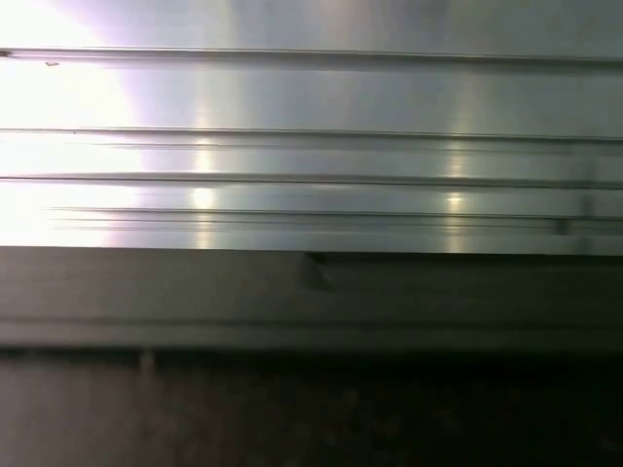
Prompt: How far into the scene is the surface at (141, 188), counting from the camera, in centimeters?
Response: About 21.6 cm from the camera.

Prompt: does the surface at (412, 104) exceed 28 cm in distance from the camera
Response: No.

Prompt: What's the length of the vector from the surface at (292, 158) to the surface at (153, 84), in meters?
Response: I'd say 0.078 m.

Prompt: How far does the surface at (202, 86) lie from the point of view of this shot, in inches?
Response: Depth: 7.5 in.

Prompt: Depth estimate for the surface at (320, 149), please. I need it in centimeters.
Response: I'd say 20.2 cm.

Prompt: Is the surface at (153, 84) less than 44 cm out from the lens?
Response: Yes.

